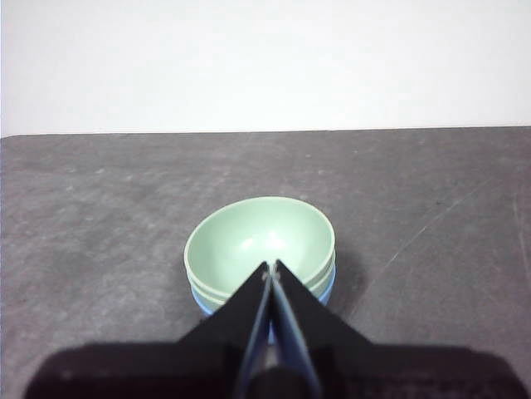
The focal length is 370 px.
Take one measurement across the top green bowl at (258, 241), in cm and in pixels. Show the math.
True size ≈ 13.2 cm
Edge pixels: (184, 256), (333, 233)
Size in the image = √((333 - 184)² + (256 - 233)²) = 151 px
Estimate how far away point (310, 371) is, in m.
0.073
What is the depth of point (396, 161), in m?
0.619
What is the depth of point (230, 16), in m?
0.697
